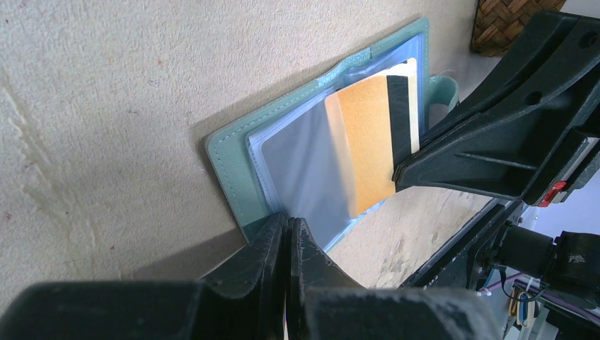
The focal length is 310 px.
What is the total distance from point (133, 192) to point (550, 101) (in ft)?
0.669

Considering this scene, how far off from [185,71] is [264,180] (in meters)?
0.056

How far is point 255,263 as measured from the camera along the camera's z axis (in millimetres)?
86

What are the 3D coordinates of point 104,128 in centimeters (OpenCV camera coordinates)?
(-6.3, -1.3, 9.5)

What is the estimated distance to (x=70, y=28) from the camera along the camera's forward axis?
83mm

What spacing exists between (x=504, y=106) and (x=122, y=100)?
0.184 meters

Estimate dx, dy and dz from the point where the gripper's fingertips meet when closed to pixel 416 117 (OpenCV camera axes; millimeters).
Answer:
(73, -56, 30)

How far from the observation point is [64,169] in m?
0.091

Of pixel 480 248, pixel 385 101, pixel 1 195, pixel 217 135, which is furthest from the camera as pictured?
pixel 480 248

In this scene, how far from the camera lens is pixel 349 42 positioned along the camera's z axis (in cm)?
15.6

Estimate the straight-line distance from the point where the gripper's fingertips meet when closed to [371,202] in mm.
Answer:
67

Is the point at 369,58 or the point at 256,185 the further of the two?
the point at 369,58

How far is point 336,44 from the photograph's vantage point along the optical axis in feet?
0.493

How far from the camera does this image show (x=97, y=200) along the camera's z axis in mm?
99

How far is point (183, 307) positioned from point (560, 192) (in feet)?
0.724

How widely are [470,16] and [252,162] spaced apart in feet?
0.708

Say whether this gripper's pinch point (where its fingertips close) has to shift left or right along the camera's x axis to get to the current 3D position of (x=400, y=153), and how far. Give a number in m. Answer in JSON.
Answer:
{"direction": "right", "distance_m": 0.066}

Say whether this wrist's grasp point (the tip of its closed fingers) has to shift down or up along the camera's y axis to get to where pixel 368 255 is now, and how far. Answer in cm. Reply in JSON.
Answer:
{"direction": "down", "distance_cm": 3.9}

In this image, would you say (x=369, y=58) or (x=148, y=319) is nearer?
(x=148, y=319)

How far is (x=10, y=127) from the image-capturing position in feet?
0.265

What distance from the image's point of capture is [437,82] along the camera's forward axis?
0.214 meters

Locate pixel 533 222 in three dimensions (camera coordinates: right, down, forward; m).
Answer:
(0.489, 0.108, 0.644)

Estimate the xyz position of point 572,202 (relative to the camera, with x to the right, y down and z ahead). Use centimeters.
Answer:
(55.5, 6.5, 62.3)

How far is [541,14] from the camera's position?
17.2cm

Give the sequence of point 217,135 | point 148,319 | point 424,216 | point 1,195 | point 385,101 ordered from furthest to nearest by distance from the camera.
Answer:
point 424,216 → point 385,101 → point 217,135 → point 1,195 → point 148,319

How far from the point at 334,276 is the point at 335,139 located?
9.4cm

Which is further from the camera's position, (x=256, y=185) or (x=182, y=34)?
(x=256, y=185)
